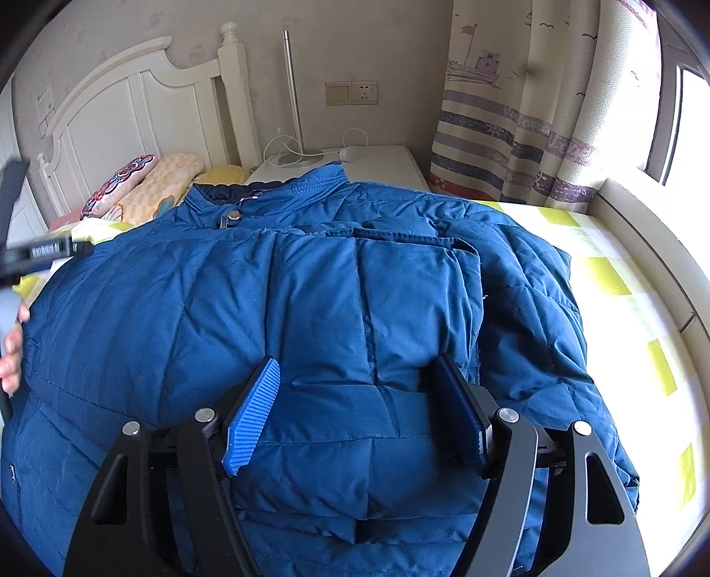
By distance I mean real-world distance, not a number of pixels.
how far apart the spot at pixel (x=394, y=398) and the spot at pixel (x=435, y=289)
Going straight from the spot at pixel (x=394, y=398) to the spot at pixel (x=435, y=289) covers 5.0 centimetres.
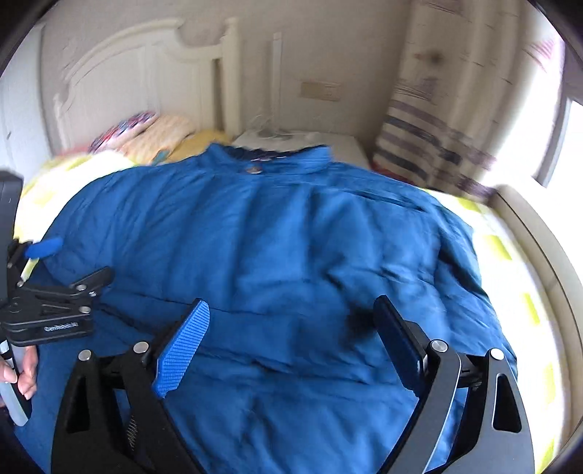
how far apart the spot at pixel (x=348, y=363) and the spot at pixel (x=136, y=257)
Going straight from the spot at pixel (x=348, y=363) to the spot at pixel (x=136, y=257) covers 16.5 centimetres.
